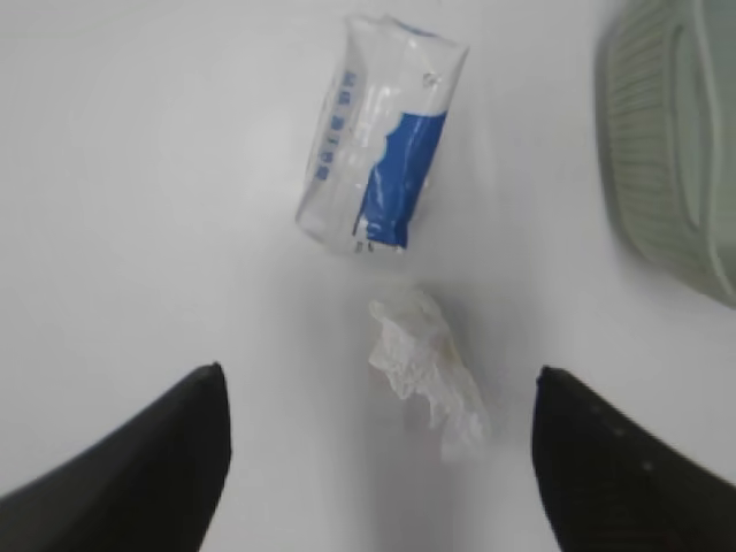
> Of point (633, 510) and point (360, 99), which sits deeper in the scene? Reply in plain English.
Point (360, 99) lies farther out.
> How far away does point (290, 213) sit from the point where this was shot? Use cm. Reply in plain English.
Maybe 27.2 centimeters.
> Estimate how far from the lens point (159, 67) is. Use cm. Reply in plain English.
About 25.8 centimeters from the camera.
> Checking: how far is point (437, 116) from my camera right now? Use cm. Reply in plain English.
The depth is 16.3 centimeters.
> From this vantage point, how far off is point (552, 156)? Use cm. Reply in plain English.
27.5 centimeters, roughly.
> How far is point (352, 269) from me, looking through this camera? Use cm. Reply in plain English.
I'd say 27.7 centimeters.
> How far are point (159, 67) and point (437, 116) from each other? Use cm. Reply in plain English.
Roughly 15.6 centimeters in a straight line.
